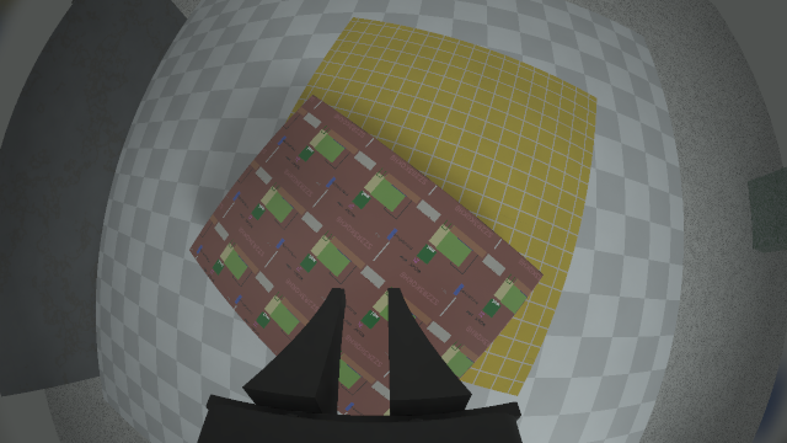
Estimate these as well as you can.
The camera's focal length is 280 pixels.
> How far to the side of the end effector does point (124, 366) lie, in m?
Looks like 0.373 m to the left.
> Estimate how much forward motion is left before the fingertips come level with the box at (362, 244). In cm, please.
Roughly 5.8 cm ahead of the tips.
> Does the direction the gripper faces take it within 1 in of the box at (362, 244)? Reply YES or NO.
YES.
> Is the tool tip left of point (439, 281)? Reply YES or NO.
YES.
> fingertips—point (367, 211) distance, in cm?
Close to 7.2 cm.
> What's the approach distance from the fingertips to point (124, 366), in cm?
2.0 cm in the pointing direction.
